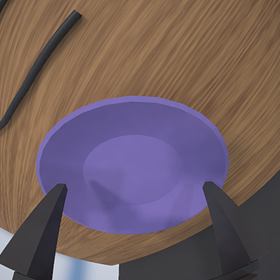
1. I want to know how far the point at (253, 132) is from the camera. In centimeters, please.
12 cm.
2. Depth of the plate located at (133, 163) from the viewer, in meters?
0.12 m.
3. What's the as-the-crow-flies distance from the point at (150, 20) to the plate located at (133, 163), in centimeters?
10 cm.
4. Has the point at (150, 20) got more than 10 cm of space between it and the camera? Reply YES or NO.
NO.
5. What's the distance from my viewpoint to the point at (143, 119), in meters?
0.09 m.
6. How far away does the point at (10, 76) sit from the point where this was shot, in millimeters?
76 mm.
